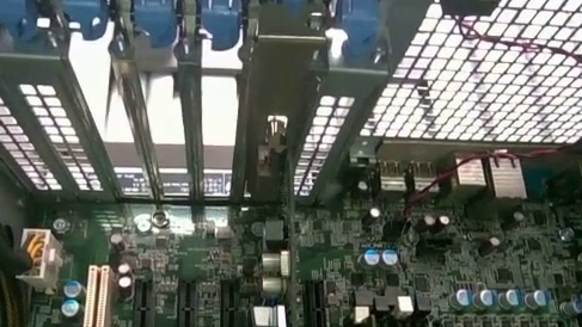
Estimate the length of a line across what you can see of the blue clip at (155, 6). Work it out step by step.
Physical size ≈ 1.3 cm
Edge pixels: (133, 6), (177, 6)
Apparent size = 177 - 133 = 44 px
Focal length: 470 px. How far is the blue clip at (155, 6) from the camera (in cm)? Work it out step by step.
Distance from the camera = focal length * physical size / apparent size = 470 * 1.3 / 44 = 13.9 cm
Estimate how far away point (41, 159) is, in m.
0.201
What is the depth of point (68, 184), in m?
0.223
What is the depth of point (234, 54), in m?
0.151
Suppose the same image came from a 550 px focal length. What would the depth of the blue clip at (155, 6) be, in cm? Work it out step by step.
Distance from the camera = focal length * physical size / apparent size = 550 * 1.3 / 44 = 16.2 cm
